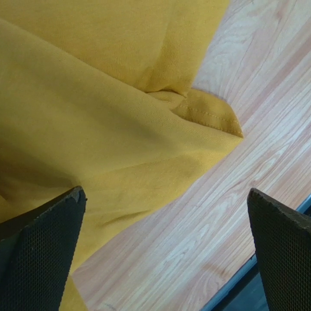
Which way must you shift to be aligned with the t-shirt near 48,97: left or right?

Left, judging by the image.

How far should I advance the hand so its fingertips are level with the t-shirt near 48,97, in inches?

Close to 1.1 in.

